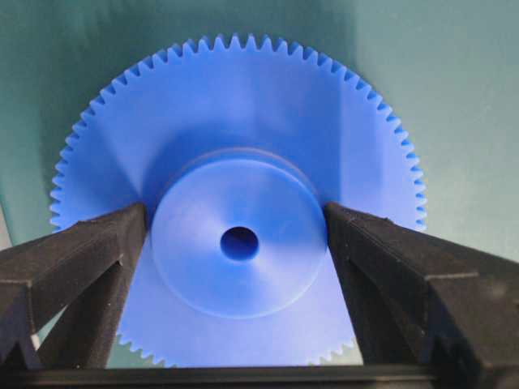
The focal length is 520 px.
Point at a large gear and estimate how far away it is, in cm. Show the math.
Location: (244, 121)
Endpoints: (52, 203), (425, 198)
Span in pixels = sqrt((425 - 52)^2 + (203 - 198)^2) = 373 px
Real span: about 12.7 cm
Depth = focal length * real span / span in pixels = 520 * 12.7 / 373 = 17.7 cm
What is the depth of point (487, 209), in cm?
19.4
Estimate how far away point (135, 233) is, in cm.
15.5
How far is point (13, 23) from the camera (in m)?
0.17
